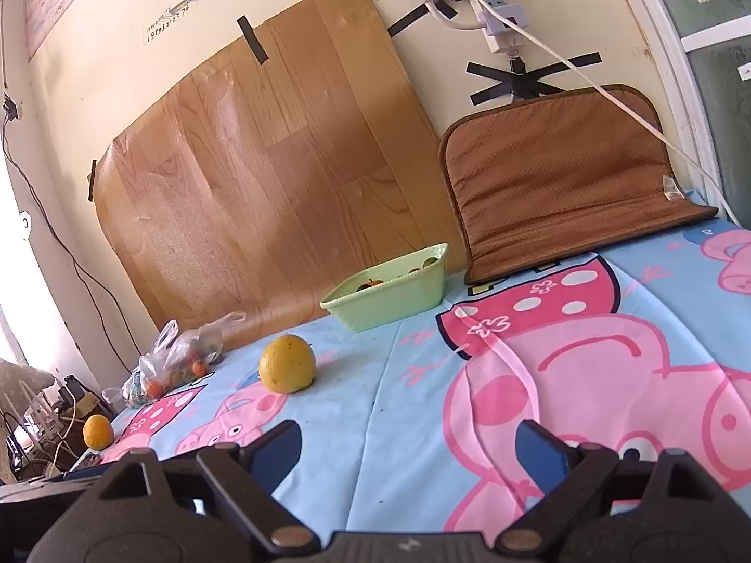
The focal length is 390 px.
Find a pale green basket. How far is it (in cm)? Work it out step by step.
Location: (405, 294)
Edges: (330, 312), (444, 272)
Apparent size = √((444 - 330)² + (312 - 272)²) = 121 px
Physical size ≈ 15.1 cm
Distance from the camera = focal length · physical size / apparent size = 390 · 15.1 / 121 = 48.7 cm
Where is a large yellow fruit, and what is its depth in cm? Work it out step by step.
Location: (287, 362)
Edges: (287, 334), (287, 393)
Apparent size = 393 - 334 = 59 px
Physical size ≈ 6.3 cm
Distance from the camera = focal length · physical size / apparent size = 390 · 6.3 / 59 = 41.6 cm
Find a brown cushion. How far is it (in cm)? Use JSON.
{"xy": [553, 177], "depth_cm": 53.2}
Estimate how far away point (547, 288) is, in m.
0.388
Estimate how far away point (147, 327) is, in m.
0.812
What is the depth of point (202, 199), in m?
0.638
